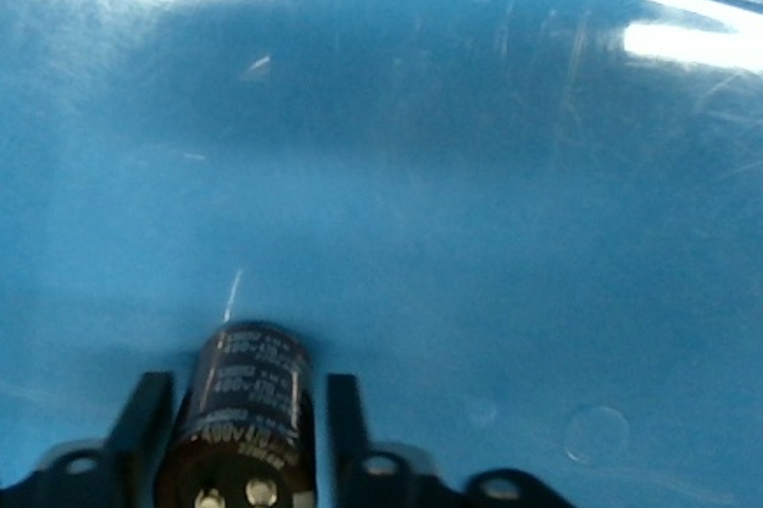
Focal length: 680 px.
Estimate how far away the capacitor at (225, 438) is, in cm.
13.0
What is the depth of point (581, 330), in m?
0.16
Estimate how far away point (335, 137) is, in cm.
15.4
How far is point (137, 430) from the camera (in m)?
0.13
